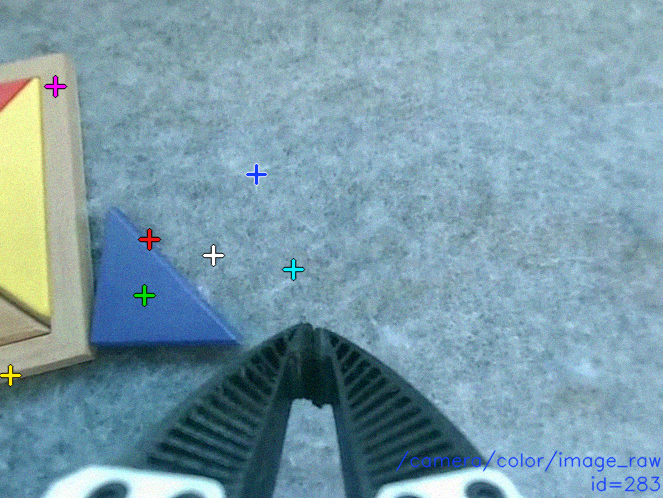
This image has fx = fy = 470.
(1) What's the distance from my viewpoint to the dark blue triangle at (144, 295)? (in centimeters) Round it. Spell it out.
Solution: fifteen centimetres
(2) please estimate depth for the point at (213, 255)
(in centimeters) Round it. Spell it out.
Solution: sixteen centimetres
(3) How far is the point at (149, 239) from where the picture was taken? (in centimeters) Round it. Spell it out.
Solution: seventeen centimetres
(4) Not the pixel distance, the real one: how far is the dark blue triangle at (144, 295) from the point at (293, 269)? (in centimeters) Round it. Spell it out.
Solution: five centimetres
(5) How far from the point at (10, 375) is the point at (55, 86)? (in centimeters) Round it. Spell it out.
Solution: eleven centimetres
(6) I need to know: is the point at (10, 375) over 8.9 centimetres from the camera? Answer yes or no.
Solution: yes
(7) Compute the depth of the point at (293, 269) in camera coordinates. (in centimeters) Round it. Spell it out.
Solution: sixteen centimetres
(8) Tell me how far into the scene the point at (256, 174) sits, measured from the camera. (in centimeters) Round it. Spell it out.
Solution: seventeen centimetres
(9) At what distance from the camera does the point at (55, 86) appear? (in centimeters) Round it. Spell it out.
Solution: eighteen centimetres
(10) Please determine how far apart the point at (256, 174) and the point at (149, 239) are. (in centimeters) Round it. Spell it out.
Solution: four centimetres
